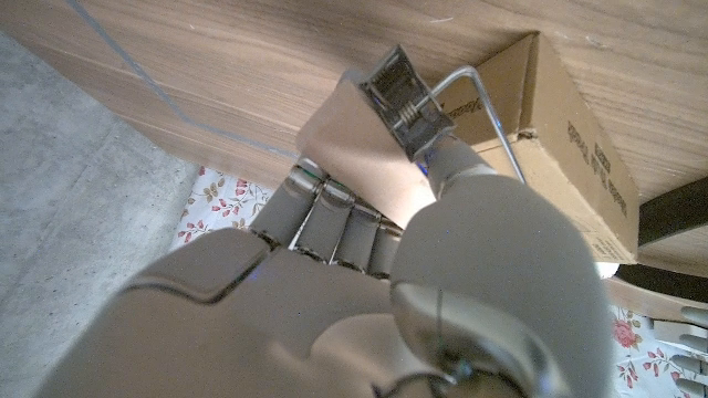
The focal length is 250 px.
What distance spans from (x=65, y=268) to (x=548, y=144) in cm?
82.3

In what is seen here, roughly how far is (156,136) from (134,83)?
0.796ft

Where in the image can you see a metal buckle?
(404, 90)

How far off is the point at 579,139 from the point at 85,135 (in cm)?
75.7

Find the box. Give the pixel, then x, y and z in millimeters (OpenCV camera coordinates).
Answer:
[564,122], at (123, -47, 147)

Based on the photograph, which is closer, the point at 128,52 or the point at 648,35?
the point at 648,35

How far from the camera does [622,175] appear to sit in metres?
0.20

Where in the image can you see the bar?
(360, 149)

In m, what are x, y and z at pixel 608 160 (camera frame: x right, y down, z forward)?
(0.191, -0.033, 0.188)

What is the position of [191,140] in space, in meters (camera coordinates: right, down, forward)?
(-0.349, -0.129, 0.515)

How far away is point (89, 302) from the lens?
0.58 m

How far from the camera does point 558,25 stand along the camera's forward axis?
138 mm

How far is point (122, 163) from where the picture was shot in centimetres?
56.4

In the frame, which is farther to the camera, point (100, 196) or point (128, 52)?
point (100, 196)

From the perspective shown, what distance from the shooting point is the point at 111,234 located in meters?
0.58

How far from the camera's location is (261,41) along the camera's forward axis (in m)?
0.21

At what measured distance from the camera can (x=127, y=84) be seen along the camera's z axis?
37.5 cm

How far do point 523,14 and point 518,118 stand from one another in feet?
0.20

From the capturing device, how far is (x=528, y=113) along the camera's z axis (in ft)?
0.41

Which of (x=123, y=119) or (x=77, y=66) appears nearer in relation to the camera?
(x=77, y=66)
